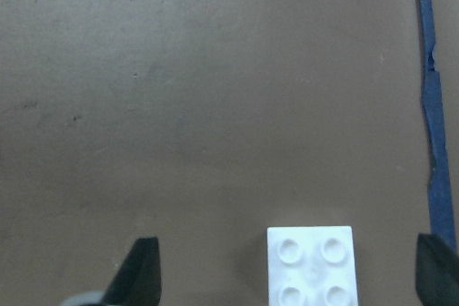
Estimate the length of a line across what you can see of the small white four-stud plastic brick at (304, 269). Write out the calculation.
True size ≈ 3.1 cm
Edge pixels: (268, 270), (354, 268)
Size in the image = √((354 - 268)² + (270 - 268)²) = 86 px
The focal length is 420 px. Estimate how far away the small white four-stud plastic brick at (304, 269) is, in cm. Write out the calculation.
Distance from the camera = focal length × true size / size in the image = 420 × 3.1 / 86 = 15.1 cm
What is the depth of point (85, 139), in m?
0.184
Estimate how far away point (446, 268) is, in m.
0.123
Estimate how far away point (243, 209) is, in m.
0.176
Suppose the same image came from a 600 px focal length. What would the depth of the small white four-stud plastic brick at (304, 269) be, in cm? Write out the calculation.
Distance from the camera = focal length × true size / size in the image = 600 × 3.1 / 86 = 21.6 cm
